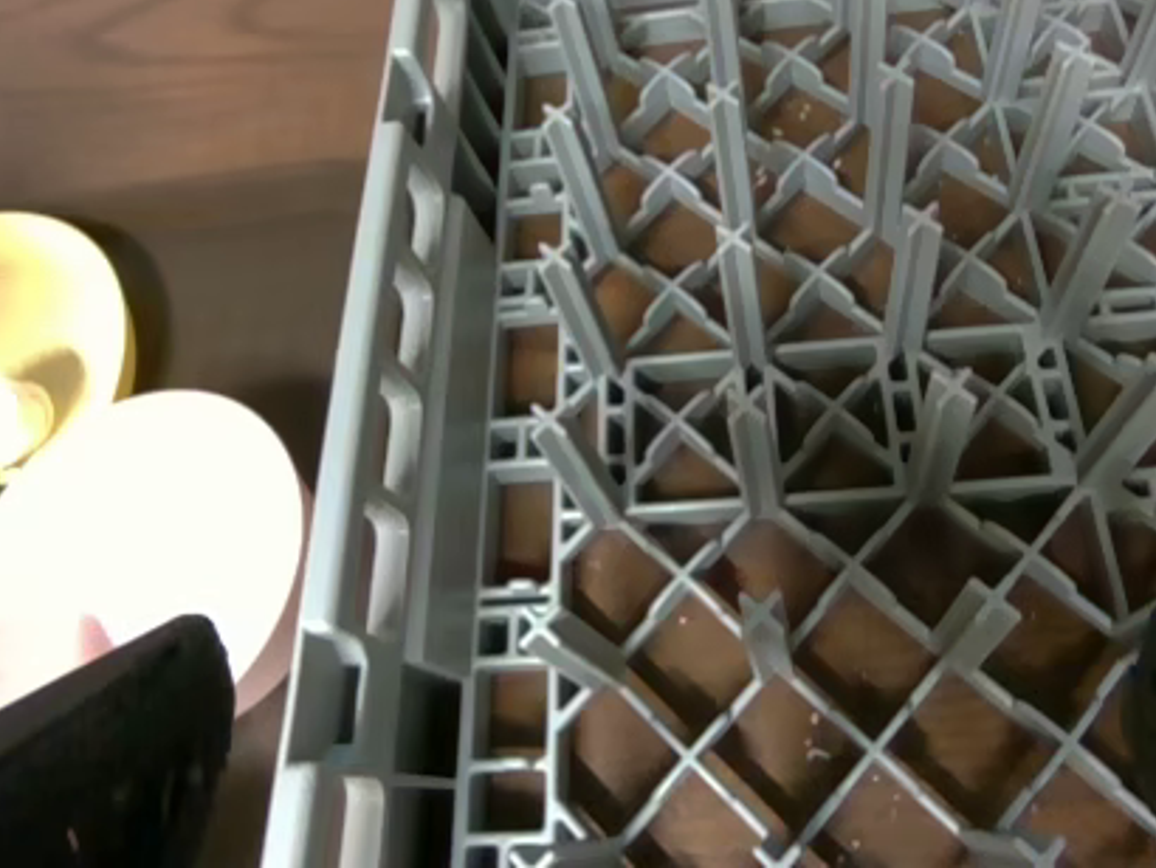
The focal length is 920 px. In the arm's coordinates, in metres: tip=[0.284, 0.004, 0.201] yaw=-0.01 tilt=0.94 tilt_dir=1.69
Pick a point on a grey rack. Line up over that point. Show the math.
Grey rack: pixel (900, 362)
Spot straight below the gripper: (778, 800)
Gap right in the picture: about 0.051 m
Gap up in the picture: about 0.140 m
Picture right, in the arm's axes = (cos(yaw), sin(yaw)) = (cos(-0.01), sin(-0.01)) = (1.000, -0.010)
Picture up, in the arm's axes = (-sin(yaw), cos(yaw)) = (0.010, 1.000)
Move = gap right * picture right + gap up * picture up = 0.051 * (1.000, -0.010) + 0.140 * (0.010, 1.000) = (0.052, 0.139) m
Goal = tip + move = (0.284, 0.004) + (0.052, 0.139) = (0.336, 0.143) m
Length of the move = sqrt(0.052^2 + 0.139^2) = 0.148 m
Lined up before the move (within 0.02 m)? 0.148 >= 0.02, so no
